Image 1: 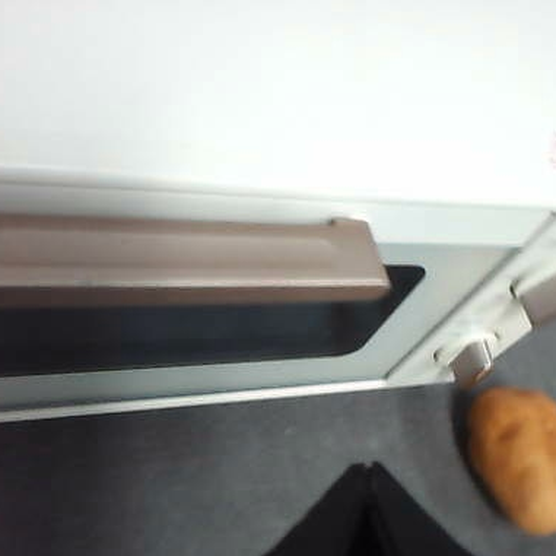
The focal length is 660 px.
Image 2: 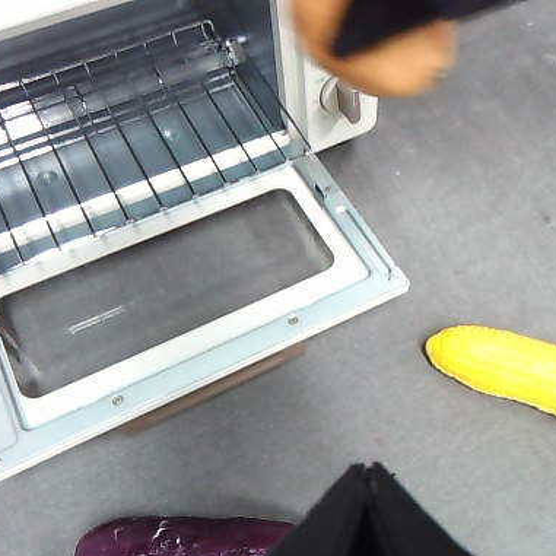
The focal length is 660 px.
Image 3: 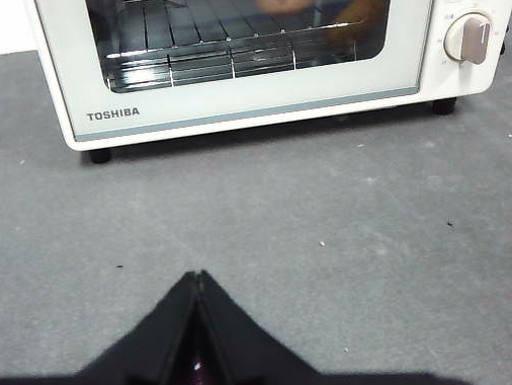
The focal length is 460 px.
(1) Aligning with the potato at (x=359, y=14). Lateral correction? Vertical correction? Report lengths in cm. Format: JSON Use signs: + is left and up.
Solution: {"left_cm": -12.4, "up_cm": 7.5}
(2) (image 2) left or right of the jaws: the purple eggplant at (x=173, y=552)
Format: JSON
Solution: {"value": "left"}
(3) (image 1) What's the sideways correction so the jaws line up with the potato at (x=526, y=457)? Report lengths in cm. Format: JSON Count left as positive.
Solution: {"left_cm": -9.5}
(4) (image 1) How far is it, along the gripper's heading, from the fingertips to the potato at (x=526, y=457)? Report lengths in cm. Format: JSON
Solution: {"value_cm": 24.4}
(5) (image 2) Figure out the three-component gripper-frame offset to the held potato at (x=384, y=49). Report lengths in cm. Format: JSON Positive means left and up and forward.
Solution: {"left_cm": -0.6, "up_cm": 9.0, "forward_cm": 16.4}
